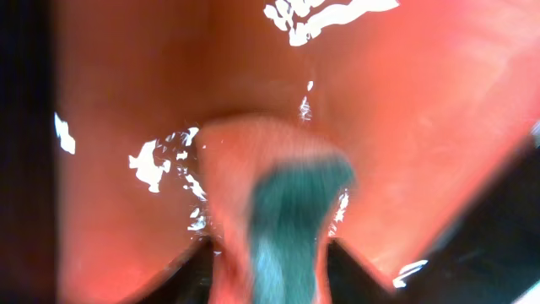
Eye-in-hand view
- What's the distance from the claw tips to the white blob at column 61, row 125, in cm? Format: JSON
- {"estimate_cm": 8.3}
